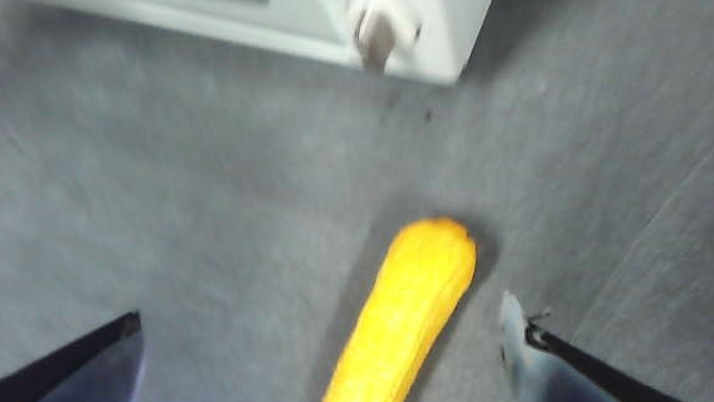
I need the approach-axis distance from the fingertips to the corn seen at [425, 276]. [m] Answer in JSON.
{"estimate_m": 0.125}
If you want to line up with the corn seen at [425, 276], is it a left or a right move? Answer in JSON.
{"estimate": "right"}
